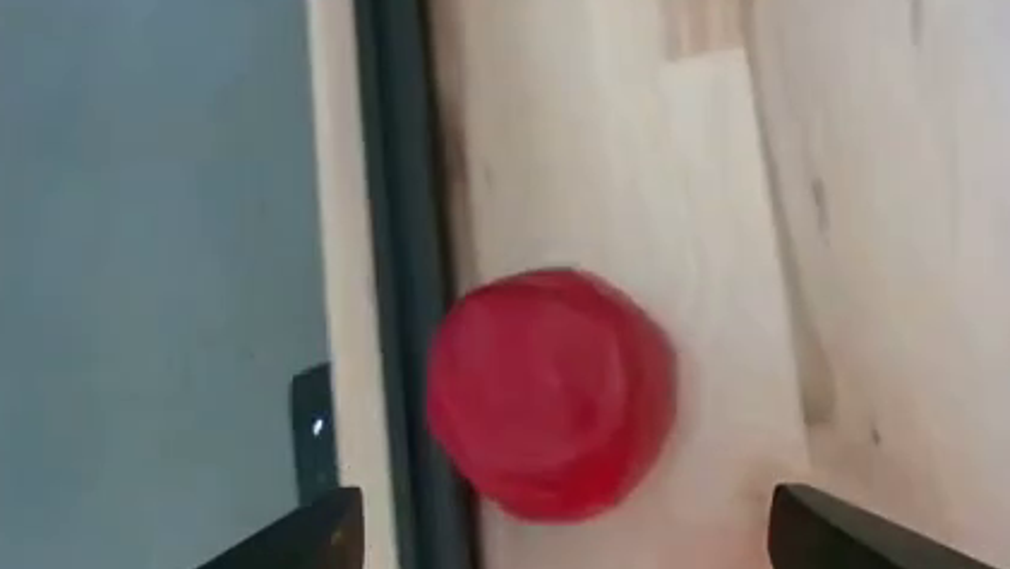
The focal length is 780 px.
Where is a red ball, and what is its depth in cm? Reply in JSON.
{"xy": [548, 397], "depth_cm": 17.7}
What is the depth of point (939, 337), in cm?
20.2
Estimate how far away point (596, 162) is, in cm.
23.4
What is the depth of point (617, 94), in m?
0.234
